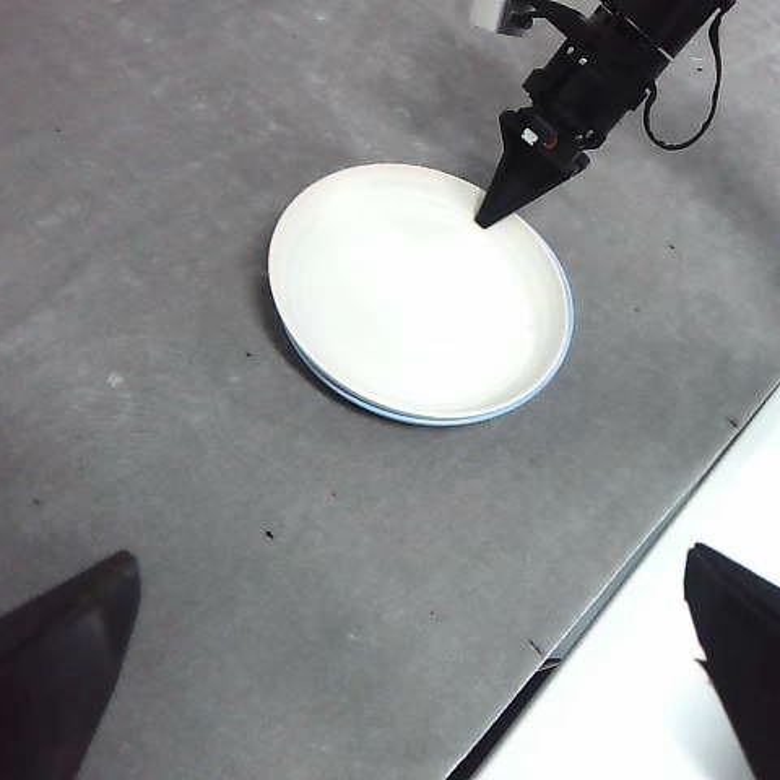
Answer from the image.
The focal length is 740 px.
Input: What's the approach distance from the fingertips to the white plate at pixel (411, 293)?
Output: About 39.6 centimeters.
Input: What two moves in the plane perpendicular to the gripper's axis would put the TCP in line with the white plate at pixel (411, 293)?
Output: 0.3 centimeters to the left, 4.4 centimeters down.
